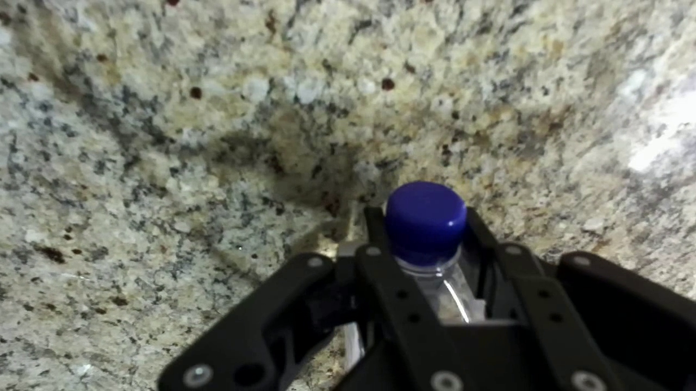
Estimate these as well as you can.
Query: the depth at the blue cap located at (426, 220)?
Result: 14.1 centimetres
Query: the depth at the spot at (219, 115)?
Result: 16.1 centimetres
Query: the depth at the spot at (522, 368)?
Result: 8.3 centimetres
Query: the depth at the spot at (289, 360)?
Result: 10.2 centimetres
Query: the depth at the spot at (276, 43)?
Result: 14.6 centimetres
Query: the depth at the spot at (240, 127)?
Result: 16.4 centimetres
